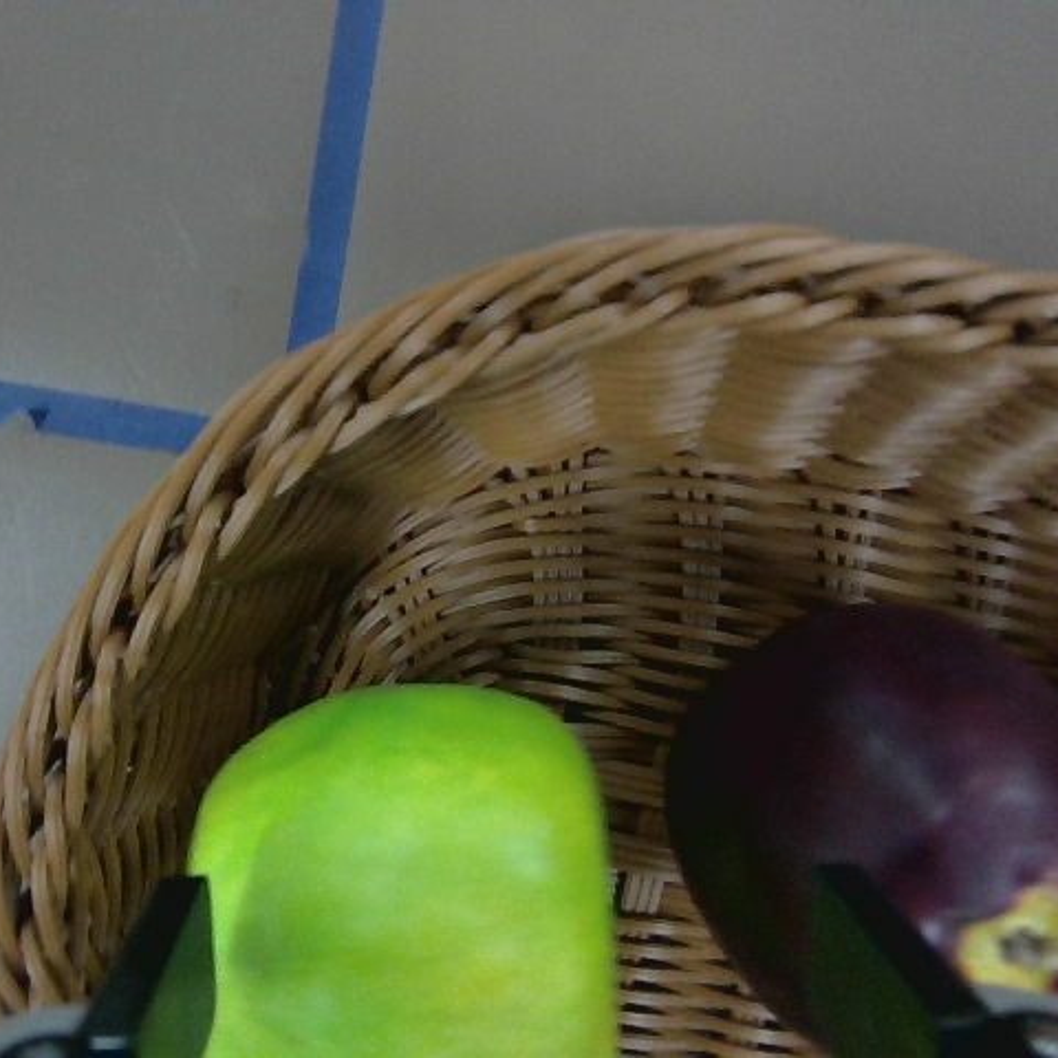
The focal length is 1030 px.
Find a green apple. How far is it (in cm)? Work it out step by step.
Pixel: (402, 849)
Endpoints: (190, 871), (609, 871)
Apparent size = 609 - 190 = 419 px
Real size ≈ 7.0 cm
Depth = focal length * real size / apparent size = 1030 * 7.0 / 419 = 17.2 cm
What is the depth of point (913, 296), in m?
0.163
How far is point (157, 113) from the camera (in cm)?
22.3
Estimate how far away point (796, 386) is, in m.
0.189
